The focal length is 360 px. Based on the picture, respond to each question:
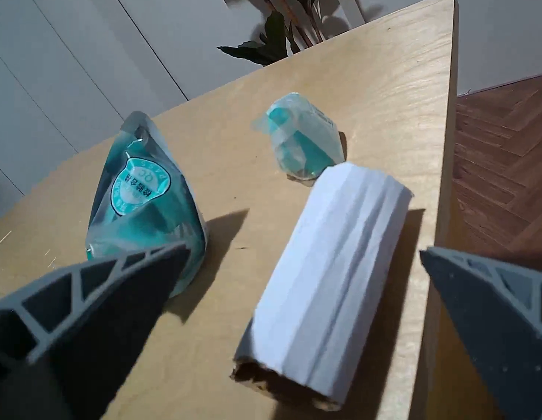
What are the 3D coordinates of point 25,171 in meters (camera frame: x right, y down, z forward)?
(-1.356, -0.181, 1.927)

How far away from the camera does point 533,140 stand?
1.109m

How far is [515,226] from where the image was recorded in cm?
94.6

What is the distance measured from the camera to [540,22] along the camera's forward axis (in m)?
1.174

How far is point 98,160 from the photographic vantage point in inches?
30.16

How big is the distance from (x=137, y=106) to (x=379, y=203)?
2.428 m

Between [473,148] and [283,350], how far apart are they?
139.2cm

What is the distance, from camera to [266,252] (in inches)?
8.47

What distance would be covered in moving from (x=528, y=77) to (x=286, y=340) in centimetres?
176.4

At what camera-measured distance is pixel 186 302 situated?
0.223 meters

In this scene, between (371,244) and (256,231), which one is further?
(256,231)

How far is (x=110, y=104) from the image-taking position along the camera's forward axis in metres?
2.350

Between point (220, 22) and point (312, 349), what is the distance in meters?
2.000

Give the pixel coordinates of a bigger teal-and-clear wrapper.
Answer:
[142,206]

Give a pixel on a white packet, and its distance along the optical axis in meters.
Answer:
[329,288], 0.131 meters

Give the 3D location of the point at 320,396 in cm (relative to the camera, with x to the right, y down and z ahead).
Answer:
(1.6, 6.5, 12.7)

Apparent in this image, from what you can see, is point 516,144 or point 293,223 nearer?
point 293,223

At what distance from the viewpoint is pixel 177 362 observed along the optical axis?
0.190m

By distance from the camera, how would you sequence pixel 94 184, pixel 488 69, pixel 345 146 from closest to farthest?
1. pixel 345 146
2. pixel 94 184
3. pixel 488 69
